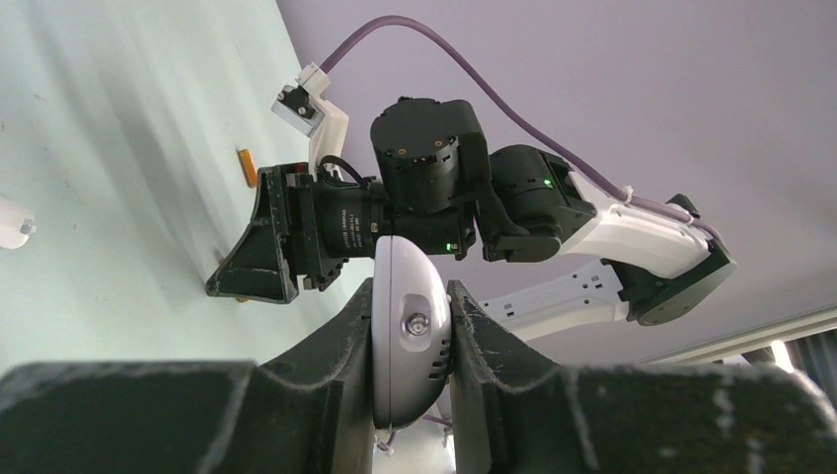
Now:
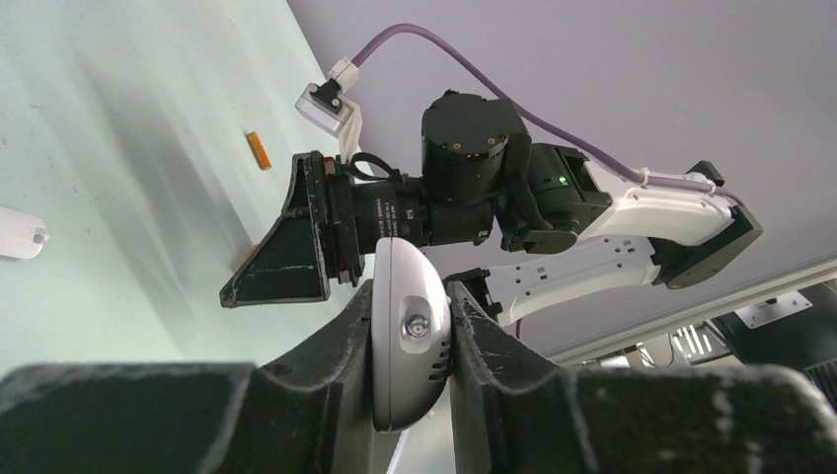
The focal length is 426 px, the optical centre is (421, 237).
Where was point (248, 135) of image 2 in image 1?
[239, 152]
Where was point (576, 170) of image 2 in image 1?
moved
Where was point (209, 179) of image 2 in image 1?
[194, 189]
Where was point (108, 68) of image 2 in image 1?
[109, 69]
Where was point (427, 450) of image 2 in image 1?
out of view
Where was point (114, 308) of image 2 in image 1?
[92, 309]
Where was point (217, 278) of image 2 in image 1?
[194, 290]
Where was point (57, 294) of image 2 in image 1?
[37, 289]
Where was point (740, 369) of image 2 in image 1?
on the gripper
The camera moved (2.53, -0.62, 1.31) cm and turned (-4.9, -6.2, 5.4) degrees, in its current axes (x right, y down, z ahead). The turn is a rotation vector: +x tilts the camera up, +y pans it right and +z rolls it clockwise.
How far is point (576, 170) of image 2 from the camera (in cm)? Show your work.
In image 1: it moved, so can't triangulate
Estimated depth: about 35.2 cm
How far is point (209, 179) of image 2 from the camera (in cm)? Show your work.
In image 1: (194, 189)
Lens distortion: small
Without the rotation = (194, 189) rotated by (4.9, 6.2, -5.4) degrees = (243, 174)
Parallax in x = 243 - 209 = 34 px
Pixels from centre = 243 - 421 = -178 px
Depth = (focal length * move right - pixels from centre * move ahead) / parallax = (426 * 2.53 - (-178) * 1.31) / 34 = (1077.78 - (-233.18)) / 34 = 1310.96 / 34 = 38.6 cm
